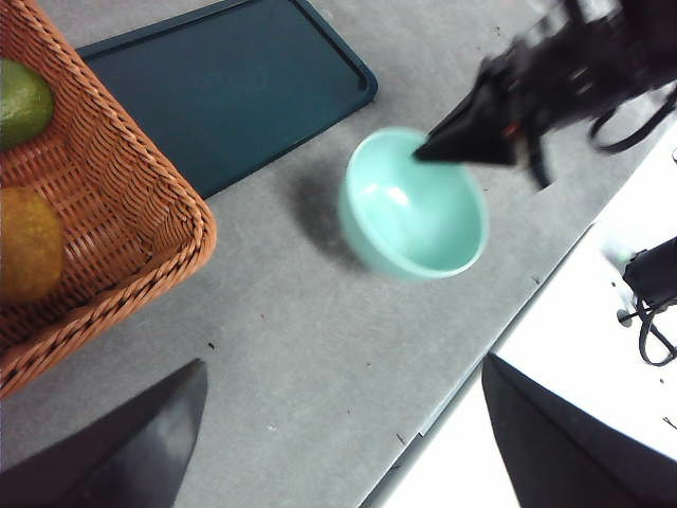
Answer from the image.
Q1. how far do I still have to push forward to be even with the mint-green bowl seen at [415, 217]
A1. I'd say 30.9 centimeters.

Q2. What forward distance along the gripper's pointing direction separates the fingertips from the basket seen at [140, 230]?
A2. Approx. 22.5 centimeters.

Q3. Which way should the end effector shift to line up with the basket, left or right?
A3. Pretty sure it's left.

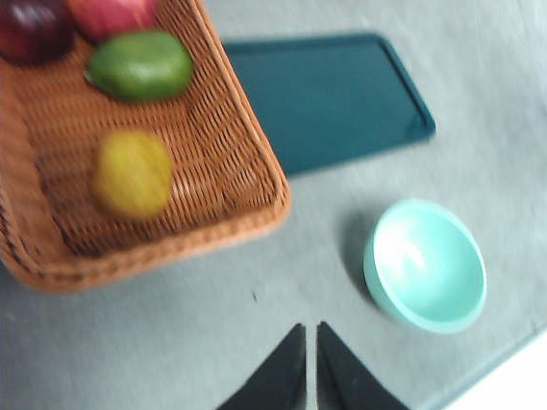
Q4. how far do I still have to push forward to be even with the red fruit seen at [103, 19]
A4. I'd say 28.0 centimeters.

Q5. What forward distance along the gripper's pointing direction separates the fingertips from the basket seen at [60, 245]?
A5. Approx. 18.4 centimeters.

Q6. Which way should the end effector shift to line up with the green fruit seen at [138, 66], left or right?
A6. Pretty sure it's left.

